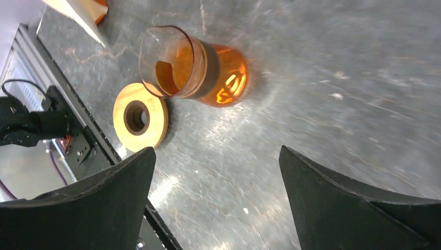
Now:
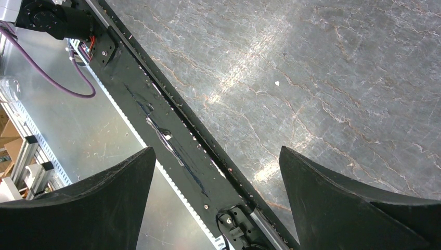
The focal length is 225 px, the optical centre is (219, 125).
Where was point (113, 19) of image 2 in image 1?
[90, 117]
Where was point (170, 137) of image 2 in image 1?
[142, 245]
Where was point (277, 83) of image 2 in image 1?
[245, 210]
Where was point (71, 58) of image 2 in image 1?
[48, 150]
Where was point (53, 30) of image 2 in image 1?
[25, 142]
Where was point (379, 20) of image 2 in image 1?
[338, 167]
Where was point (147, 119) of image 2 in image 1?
hidden
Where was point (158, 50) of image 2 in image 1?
hidden
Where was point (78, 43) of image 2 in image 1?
[56, 137]
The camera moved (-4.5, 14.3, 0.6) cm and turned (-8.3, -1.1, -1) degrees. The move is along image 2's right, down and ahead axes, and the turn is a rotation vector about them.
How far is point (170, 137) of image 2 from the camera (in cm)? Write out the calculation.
Match in image 1: (142, 245)
Lens distortion: small
With the camera's turn undone = (142, 245) rotated by (8.3, 1.1, 1) degrees = (150, 204)
Shift in y = 204 - 137 = 67 px
Pixels from centre = 204 - 125 = 79 px
Depth = (focal length * move down - pixels from centre * move ahead) / shift = (225 * 14.3 - 79 * 0.6) / 67 = (3217.5 - 47.4) / 67 = 3170.1 / 67 = 47.3 cm
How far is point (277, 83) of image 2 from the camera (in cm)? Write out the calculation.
Match in image 1: (245, 210)
Lens distortion: small
With the camera's turn undone = (245, 210) rotated by (8.3, 1.1, 1) degrees = (247, 175)
Shift in y = 175 - 83 = 92 px
Pixels from centre = 175 - 125 = 50 px
Depth = (focal length * move down - pixels from centre * move ahead) / shift = (225 * 14.3 - 50 * 0.6) / 92 = (3217.5 - 30) / 92 = 3187.5 / 92 = 34.6 cm
